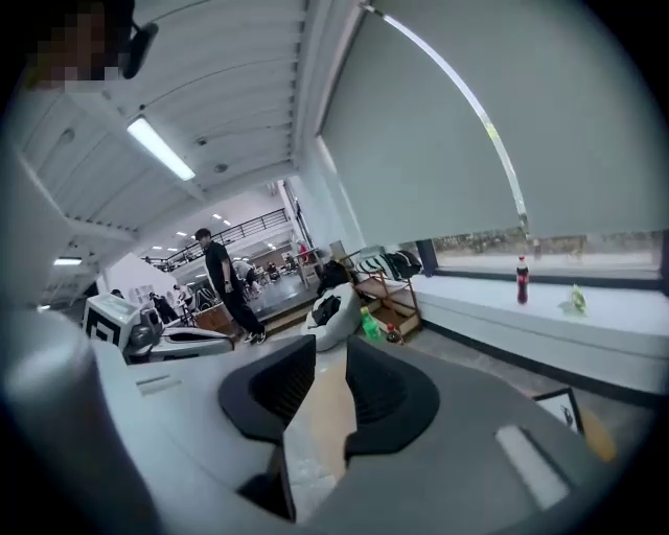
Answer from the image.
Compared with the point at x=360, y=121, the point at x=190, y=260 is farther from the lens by 3.48 m.
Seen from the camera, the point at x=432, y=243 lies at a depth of 1.32 m.
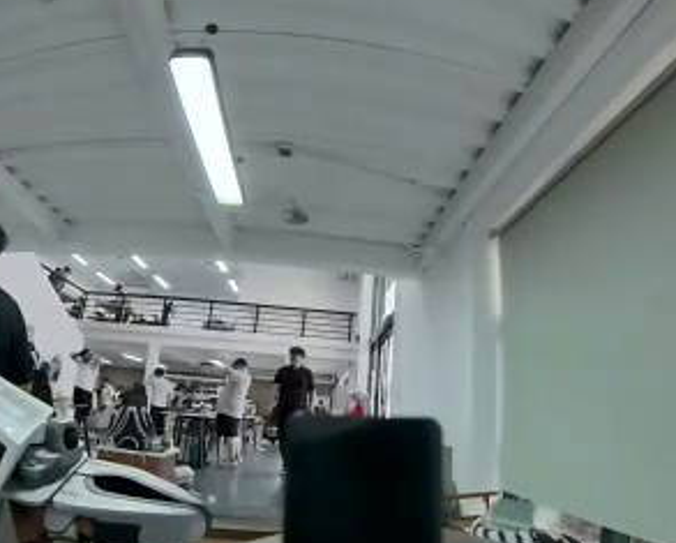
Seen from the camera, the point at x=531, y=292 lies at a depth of 1.97 m.
